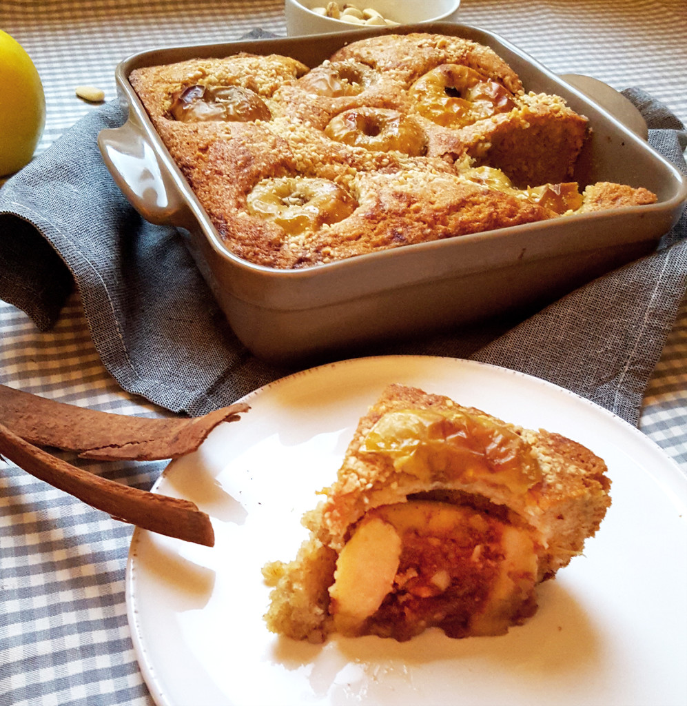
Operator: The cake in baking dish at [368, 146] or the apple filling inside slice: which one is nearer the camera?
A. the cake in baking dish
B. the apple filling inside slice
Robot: B
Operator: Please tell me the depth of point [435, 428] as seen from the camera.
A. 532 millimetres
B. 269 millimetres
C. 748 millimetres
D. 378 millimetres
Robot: D
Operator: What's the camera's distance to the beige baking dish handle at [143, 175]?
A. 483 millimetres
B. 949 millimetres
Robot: A
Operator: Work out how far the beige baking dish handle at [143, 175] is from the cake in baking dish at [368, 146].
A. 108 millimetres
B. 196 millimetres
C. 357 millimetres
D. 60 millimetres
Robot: A
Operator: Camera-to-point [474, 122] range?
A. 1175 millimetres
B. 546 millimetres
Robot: B
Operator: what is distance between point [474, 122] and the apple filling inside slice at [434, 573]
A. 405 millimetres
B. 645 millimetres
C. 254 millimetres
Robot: C
